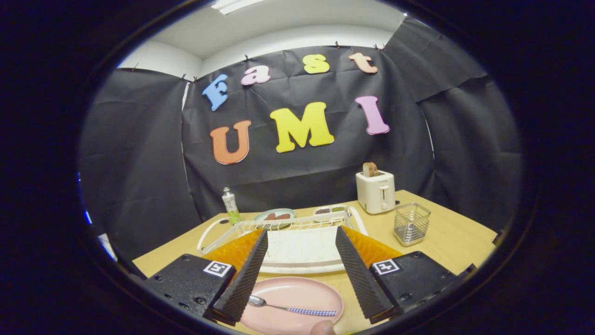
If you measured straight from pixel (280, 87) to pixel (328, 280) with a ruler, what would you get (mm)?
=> 1133
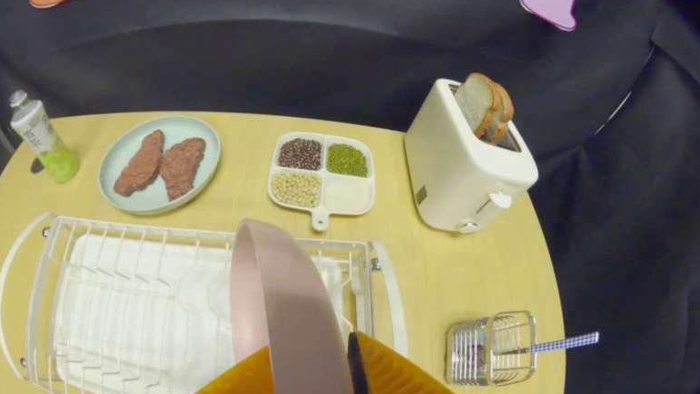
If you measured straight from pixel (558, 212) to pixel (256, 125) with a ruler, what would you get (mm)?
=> 962
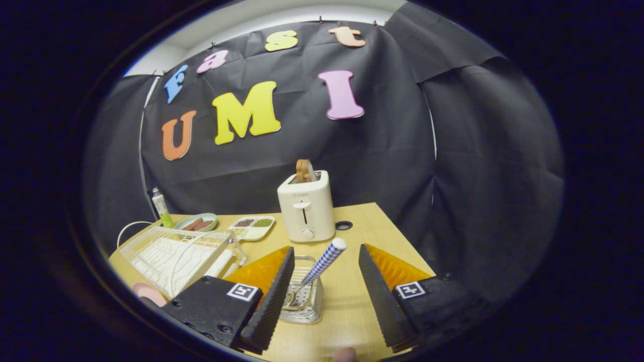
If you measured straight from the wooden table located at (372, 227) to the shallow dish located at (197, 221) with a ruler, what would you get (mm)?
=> 690
